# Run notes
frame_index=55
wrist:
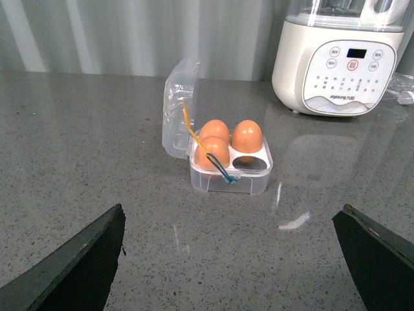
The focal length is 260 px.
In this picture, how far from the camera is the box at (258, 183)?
30.2 cm

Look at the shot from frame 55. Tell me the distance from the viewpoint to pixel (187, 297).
20.4 cm

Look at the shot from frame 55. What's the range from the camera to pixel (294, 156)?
39.3 cm

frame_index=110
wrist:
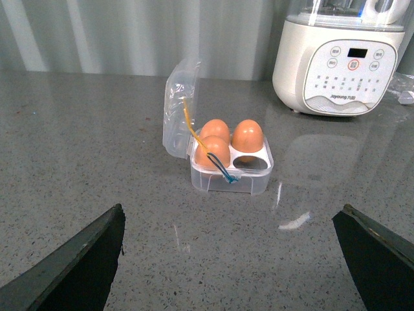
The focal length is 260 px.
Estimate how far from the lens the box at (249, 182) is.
29.9 cm

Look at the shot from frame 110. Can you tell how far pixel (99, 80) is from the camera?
67.4 cm

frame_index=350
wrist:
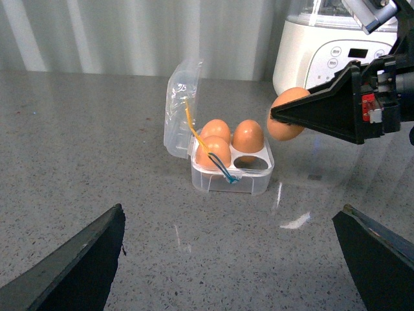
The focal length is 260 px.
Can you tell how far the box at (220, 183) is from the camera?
30.0 cm

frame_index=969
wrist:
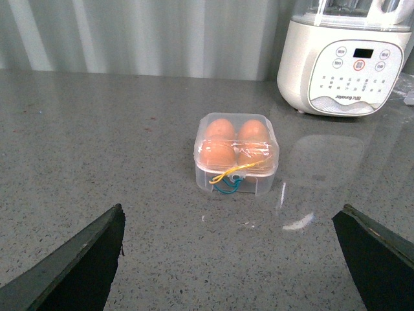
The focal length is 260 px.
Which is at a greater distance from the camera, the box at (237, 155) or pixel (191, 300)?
the box at (237, 155)

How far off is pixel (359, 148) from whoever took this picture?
42.0 cm

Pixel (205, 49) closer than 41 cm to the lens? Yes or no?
no

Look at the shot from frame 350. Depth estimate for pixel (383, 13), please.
20.1 cm

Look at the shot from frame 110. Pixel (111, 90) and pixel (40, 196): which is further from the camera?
pixel (111, 90)

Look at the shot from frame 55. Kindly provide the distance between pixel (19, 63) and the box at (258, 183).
76.7 cm

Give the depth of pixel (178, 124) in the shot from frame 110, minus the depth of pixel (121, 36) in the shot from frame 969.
-41.7 cm

